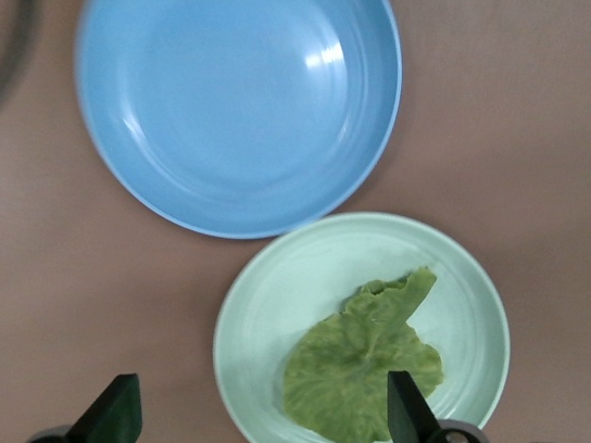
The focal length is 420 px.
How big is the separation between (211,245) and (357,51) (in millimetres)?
147

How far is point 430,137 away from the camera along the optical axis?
10.27 inches

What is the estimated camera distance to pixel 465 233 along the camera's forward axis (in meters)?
0.271

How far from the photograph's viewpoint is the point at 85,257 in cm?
27.6

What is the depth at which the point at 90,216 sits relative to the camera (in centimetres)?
27.1

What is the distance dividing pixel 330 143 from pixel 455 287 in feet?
0.380

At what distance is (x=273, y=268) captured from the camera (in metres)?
0.260

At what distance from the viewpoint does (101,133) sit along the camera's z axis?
0.809ft

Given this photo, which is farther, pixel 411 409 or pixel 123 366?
pixel 123 366

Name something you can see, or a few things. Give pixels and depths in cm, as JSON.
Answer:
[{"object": "mint plate", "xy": [259, 333], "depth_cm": 26.9}, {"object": "lettuce", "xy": [362, 370], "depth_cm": 26.6}]

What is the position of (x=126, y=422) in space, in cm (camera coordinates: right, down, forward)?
(-5.5, 6.6, 13.5)

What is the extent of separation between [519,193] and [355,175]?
0.109 metres

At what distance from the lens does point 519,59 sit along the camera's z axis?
9.87 inches

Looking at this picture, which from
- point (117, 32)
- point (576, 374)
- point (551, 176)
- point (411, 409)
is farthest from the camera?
point (576, 374)

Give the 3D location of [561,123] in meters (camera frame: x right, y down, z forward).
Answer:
(0.163, -0.060, 0.257)

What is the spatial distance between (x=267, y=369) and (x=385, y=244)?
11.0 centimetres

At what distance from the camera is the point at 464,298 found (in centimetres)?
25.7

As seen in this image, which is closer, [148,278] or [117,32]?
[117,32]
